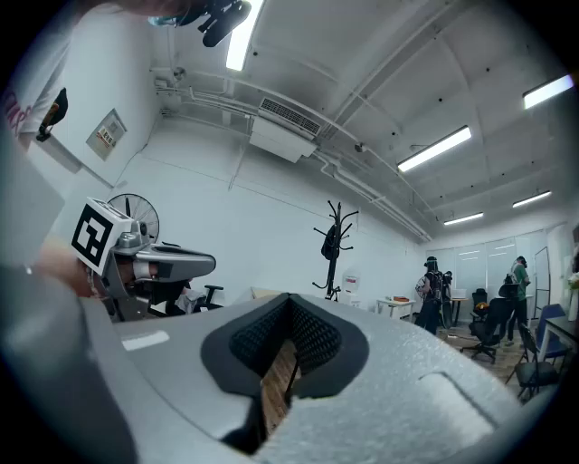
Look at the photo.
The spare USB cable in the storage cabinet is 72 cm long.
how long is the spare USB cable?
72 cm
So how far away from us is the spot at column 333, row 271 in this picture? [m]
0.95 metres from the camera.
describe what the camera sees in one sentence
A fisheye view over a gripper's dark textured jaws into a white-walled room with a coat rack, a fan, a second gripper-like device with a marker cube, and people standing near chairs on the right.
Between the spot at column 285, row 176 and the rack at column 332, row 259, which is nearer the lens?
The rack at column 332, row 259 is closer.
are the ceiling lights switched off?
No, they're on
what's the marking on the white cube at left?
A black and white square fiducial-style pattern
